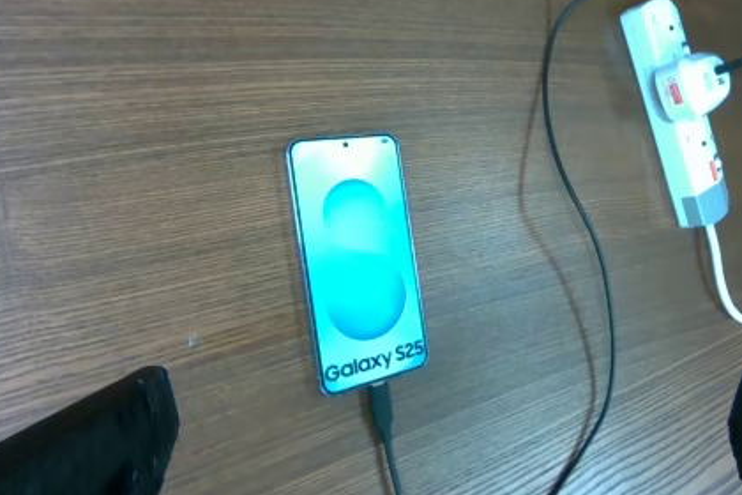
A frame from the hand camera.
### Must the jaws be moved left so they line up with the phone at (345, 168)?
yes

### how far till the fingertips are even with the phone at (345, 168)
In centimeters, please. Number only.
23.6

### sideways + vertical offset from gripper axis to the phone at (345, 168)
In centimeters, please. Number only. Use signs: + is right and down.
-6.6, 6.2

